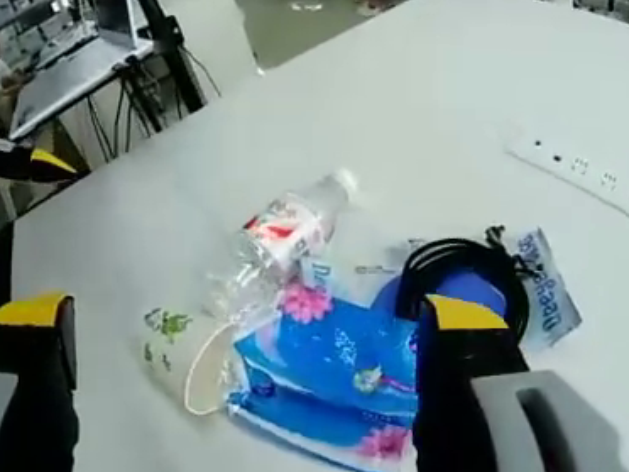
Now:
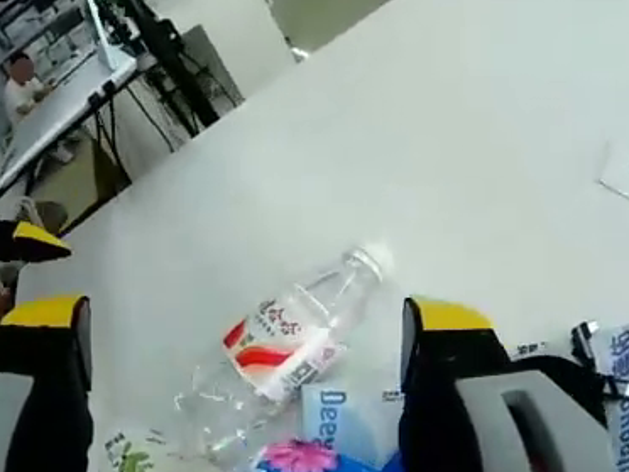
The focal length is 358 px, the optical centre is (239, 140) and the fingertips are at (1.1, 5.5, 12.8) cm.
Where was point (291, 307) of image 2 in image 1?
[291, 202]
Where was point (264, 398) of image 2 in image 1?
[275, 265]
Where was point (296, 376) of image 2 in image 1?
[297, 248]
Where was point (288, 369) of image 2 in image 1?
[292, 242]
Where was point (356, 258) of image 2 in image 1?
[333, 179]
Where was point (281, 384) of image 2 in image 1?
[287, 254]
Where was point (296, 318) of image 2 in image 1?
[295, 208]
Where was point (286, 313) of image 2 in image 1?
[288, 205]
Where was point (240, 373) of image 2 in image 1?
[257, 246]
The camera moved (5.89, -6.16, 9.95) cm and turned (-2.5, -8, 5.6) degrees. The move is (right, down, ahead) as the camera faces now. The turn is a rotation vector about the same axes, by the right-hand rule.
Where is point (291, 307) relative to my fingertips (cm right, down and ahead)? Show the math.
In image 1: (291, 202)
Lens distortion: too large to triangulate
Estimated depth ≈ 18.4 cm
Right of the camera ≈ 3.0 cm
Down from the camera ≈ 9.4 cm
From the fingertips = (right, down, depth) - fingertips = (3.0, 9.4, 18.4) - (1.1, 5.5, 12.8) = (1.9, 3.9, 5.6) cm
Between the fingers? no
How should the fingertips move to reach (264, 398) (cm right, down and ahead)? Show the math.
In image 1: (275, 265)
Lens distortion: too large to triangulate
Estimated depth ≈ 15.9 cm
Right of the camera ≈ 1.4 cm
Down from the camera ≈ 14.3 cm
From the fingertips = (right, down, depth) - fingertips = (1.4, 14.3, 15.9) - (1.1, 5.5, 12.8) = (0.3, 8.8, 3.1) cm
Between the fingers? no
